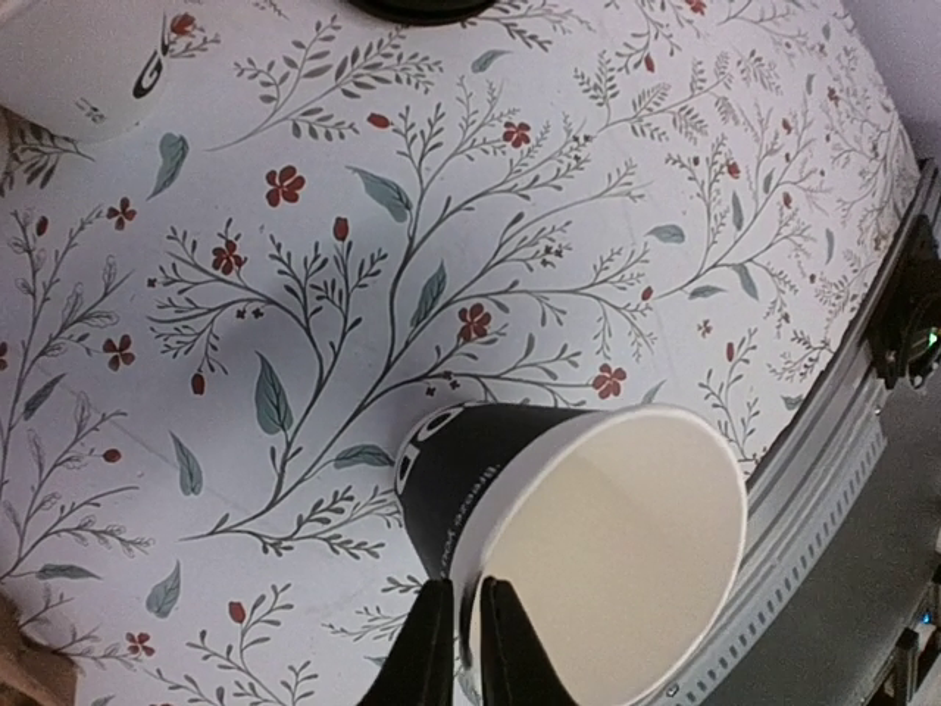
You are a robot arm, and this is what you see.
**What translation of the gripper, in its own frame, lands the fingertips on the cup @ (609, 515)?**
0.048 m to the right, then 0.033 m down, then 0.056 m forward.

